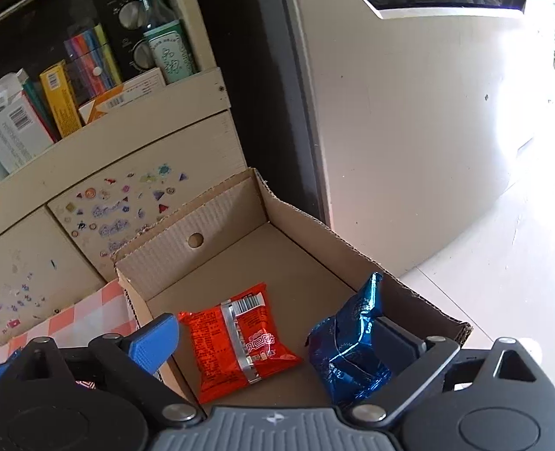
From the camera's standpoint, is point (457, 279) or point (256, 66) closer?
point (256, 66)

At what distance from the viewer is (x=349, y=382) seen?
0.197 m

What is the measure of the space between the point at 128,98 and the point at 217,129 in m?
0.123

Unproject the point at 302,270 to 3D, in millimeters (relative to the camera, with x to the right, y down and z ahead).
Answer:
(26, 48, 342)

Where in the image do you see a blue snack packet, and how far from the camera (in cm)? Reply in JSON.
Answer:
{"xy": [348, 351], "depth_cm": 19.1}

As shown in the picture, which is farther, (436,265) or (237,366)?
(436,265)

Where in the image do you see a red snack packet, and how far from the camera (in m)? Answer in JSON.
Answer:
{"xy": [241, 338], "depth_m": 0.262}

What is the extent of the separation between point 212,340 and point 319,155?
0.783 feet

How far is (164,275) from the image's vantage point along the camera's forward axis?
0.352 metres

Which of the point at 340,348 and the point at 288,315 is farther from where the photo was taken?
the point at 288,315

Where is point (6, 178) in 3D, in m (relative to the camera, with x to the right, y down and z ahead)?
(-0.331, -0.064, 0.287)

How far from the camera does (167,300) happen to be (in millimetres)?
350

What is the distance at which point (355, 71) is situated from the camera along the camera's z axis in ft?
1.039

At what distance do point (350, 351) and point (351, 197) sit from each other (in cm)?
27.0

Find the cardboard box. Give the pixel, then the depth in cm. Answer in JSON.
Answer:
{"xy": [219, 224], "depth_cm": 37.1}

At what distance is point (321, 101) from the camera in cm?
32.4

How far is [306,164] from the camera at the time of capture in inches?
18.30

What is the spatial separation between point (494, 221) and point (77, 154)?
0.905 meters

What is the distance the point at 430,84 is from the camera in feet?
1.221

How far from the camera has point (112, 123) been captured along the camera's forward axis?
12.84 inches
